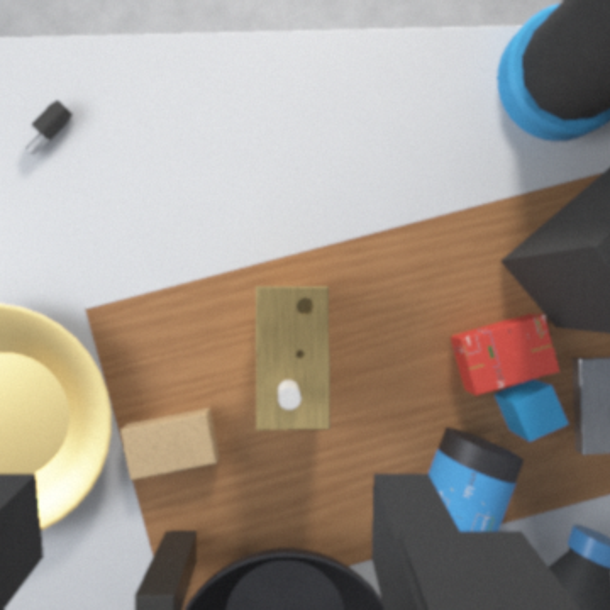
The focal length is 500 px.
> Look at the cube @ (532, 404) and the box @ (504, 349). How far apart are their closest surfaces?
about 0.005m
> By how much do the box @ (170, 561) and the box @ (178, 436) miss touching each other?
about 0.046m
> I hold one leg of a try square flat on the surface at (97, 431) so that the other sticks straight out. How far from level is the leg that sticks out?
about 62°
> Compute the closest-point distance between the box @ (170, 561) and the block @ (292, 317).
about 0.101m
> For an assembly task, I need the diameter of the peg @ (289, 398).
about 0.012m
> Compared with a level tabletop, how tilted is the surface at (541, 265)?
about 90°
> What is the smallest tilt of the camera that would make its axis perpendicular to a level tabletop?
about 3°
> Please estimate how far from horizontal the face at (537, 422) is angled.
about 0°
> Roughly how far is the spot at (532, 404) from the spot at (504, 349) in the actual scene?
about 0.040m
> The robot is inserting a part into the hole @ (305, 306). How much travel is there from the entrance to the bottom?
about 0.011m
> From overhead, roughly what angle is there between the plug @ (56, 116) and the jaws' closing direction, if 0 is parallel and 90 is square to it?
about 46°
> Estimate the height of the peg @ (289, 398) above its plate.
about 0.024m
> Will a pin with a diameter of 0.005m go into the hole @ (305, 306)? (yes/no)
yes
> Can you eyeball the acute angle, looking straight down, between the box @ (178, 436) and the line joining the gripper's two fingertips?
about 11°
